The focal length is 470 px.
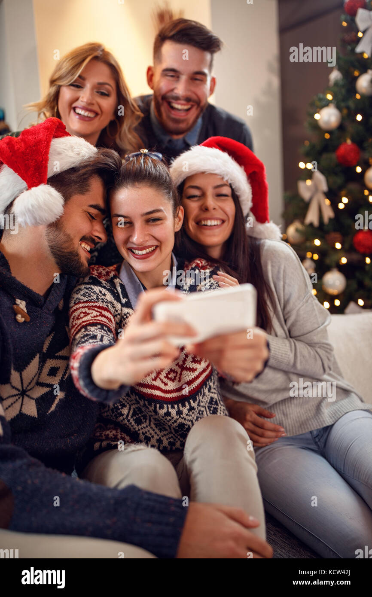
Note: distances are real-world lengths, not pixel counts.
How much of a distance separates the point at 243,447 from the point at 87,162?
0.86 m

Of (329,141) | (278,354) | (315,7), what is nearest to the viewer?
(278,354)

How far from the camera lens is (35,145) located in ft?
3.92

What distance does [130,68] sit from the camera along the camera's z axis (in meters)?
3.12

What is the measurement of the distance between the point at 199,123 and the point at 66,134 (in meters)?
1.24

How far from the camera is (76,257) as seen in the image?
122 centimetres

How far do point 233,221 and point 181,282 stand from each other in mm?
358

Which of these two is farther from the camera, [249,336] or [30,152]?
[30,152]

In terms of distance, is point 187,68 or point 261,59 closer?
point 187,68

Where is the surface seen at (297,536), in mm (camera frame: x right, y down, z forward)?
(321, 686, 1344)

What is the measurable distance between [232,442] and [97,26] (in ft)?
9.51

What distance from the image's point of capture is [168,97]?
2.17 m

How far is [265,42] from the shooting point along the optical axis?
11.7ft

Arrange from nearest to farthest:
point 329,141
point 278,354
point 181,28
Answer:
point 278,354 < point 181,28 < point 329,141

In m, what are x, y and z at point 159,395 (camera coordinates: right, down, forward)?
(-0.07, 0.25, 1.21)

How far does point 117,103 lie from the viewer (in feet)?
6.31

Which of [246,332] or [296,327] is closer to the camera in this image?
[246,332]

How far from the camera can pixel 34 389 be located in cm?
115

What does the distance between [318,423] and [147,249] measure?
805mm

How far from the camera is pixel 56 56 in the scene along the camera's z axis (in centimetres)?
282

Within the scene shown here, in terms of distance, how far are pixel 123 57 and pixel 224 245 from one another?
2071 millimetres

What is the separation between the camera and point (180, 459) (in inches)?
48.3

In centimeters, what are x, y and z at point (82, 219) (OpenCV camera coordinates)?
(-28, -21, 127)
